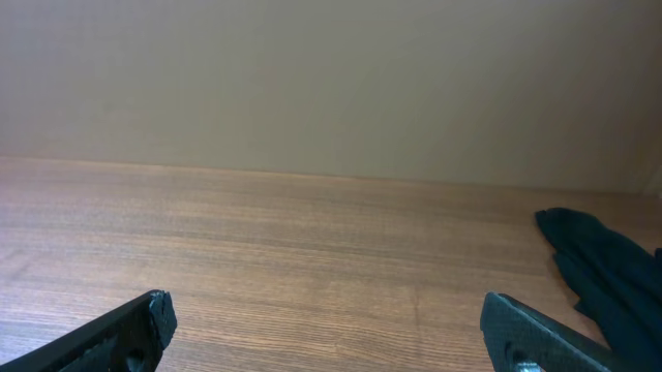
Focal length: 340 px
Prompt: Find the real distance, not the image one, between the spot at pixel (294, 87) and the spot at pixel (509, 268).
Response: About 16.4 inches apart.

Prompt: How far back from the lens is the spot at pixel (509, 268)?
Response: The depth is 16.0 inches.

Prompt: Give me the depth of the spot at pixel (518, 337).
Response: Around 3.1 inches.

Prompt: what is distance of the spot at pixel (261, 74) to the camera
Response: About 22.1 inches from the camera.

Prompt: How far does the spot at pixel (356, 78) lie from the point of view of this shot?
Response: Depth: 21.6 inches.

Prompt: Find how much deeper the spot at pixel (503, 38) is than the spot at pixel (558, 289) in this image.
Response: That's about 5.0 inches.

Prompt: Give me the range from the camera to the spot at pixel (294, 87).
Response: It's roughly 22.2 inches from the lens.

